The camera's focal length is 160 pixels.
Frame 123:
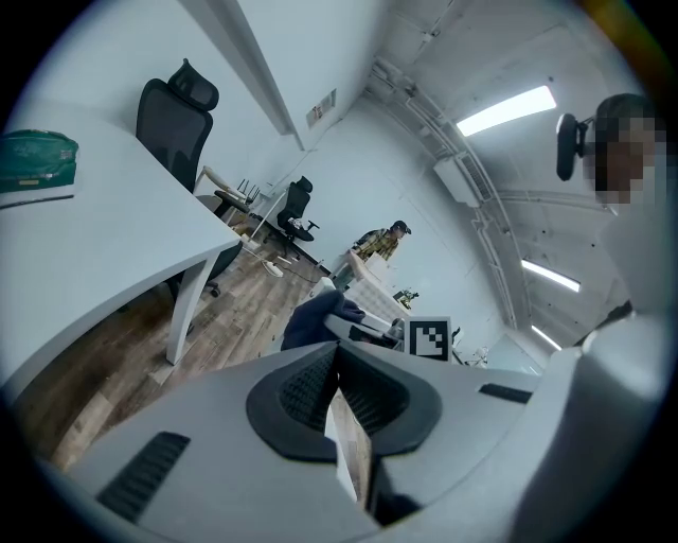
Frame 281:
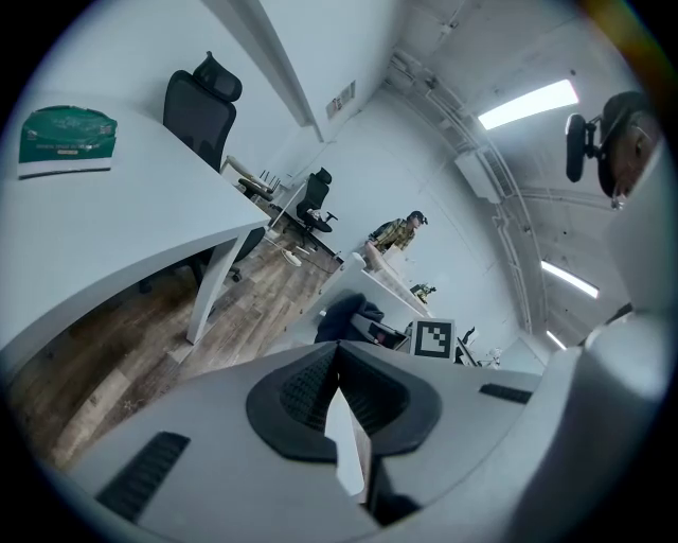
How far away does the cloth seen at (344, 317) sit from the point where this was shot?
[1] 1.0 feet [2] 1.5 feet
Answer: [1]
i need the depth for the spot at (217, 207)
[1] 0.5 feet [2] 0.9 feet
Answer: [2]
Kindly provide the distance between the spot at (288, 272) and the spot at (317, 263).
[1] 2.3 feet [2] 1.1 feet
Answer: [1]
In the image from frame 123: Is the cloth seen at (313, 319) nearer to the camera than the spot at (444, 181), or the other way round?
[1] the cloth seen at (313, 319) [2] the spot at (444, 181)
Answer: [1]
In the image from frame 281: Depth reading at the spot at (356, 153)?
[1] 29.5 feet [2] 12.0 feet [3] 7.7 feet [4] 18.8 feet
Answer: [3]
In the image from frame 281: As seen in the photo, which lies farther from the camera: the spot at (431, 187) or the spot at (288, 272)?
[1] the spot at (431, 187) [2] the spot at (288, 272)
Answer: [1]
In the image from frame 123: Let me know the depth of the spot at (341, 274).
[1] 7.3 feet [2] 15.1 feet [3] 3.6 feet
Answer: [1]
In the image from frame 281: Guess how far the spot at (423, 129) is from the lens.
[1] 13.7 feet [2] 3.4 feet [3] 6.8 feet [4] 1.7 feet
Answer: [3]
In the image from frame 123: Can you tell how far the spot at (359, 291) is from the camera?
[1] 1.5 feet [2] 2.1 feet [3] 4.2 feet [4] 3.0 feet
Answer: [3]
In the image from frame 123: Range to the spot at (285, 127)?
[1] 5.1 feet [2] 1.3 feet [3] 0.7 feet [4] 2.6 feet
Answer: [1]
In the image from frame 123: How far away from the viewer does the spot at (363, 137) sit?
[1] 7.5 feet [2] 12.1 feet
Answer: [1]
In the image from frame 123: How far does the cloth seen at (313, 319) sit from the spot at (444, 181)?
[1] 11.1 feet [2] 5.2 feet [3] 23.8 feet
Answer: [1]
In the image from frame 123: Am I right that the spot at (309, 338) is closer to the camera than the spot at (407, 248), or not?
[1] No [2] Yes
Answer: [2]
